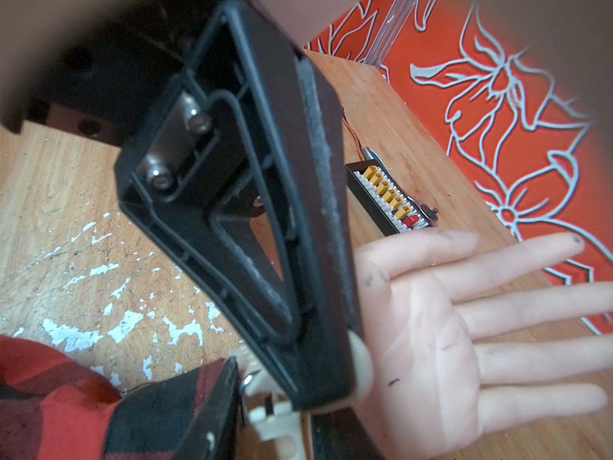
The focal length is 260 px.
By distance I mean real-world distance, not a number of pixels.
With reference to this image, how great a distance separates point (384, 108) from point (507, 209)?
0.30 m

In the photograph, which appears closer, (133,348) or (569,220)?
(133,348)

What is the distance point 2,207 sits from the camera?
17.9cm

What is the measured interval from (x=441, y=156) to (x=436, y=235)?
1.629 ft

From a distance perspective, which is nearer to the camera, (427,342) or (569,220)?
(427,342)

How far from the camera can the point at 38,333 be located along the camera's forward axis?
0.15 meters

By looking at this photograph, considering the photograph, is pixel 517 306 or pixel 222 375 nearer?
pixel 222 375

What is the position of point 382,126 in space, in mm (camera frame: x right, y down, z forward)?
(150, -196, 543)

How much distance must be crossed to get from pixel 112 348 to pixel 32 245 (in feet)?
0.34

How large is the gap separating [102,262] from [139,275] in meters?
0.03

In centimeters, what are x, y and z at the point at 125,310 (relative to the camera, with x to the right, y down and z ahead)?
(-13.9, 5.7, 18.1)

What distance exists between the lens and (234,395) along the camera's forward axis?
77 millimetres

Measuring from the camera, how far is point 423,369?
0.417ft

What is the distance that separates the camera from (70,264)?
180 millimetres

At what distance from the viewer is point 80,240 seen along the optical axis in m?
0.19

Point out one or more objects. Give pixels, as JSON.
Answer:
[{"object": "watch", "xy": [271, 418]}]

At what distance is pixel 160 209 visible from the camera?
2.90 inches

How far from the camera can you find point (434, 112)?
0.63 meters
